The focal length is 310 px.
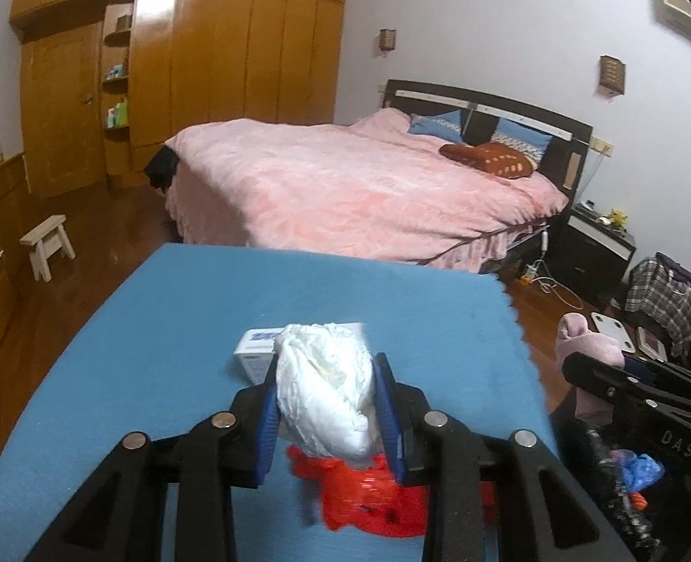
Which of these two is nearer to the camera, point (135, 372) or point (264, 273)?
point (135, 372)

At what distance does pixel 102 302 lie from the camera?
103.1 cm

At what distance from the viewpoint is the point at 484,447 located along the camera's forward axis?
0.221 ft

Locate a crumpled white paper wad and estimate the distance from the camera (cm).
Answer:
(328, 382), 10.5 cm

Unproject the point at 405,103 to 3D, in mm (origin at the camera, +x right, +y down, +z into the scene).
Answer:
(574, -1626, 2420)

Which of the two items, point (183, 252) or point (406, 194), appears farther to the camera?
point (406, 194)

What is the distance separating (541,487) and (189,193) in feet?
4.30

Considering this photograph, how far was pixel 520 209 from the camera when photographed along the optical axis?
43.39 inches

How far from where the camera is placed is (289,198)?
0.62 m

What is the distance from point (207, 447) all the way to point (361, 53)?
141.82 inches

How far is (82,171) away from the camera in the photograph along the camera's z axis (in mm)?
2103

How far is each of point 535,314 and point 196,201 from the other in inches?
62.71

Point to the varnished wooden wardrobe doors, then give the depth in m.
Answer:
[249,58], 2.307 m

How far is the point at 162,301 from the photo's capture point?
353 mm

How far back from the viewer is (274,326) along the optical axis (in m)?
0.35

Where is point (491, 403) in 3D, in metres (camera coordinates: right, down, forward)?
(0.158, 0.131, 0.282)

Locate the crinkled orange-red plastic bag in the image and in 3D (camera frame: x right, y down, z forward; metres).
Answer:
(363, 496), at (0.014, 0.144, 0.167)

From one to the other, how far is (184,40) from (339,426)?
3140mm

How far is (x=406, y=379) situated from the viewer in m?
0.30

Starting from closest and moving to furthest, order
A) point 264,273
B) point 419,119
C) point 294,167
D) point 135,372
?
point 135,372, point 264,273, point 294,167, point 419,119
